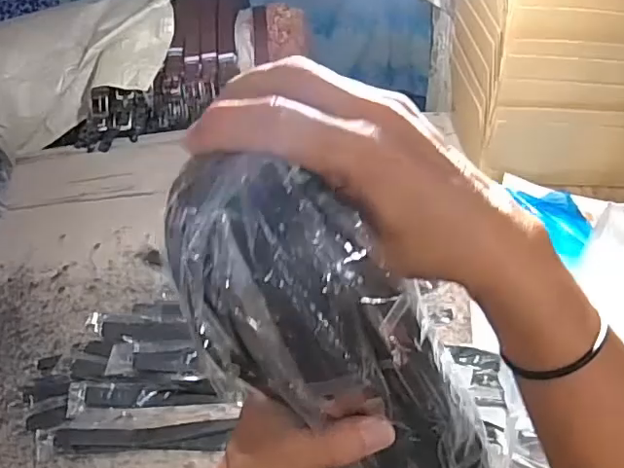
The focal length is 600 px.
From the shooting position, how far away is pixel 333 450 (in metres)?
0.293

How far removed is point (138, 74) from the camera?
1.304 metres

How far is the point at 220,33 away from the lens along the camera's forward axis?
137.6cm

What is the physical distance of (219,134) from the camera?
0.231 meters

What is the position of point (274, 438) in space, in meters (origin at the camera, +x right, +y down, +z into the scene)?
(-0.020, 0.110, 0.308)

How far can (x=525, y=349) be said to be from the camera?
0.264m

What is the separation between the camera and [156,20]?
4.256 ft

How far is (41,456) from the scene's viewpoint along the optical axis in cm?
75.9

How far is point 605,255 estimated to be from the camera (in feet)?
3.142

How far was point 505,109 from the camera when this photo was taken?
98.5cm
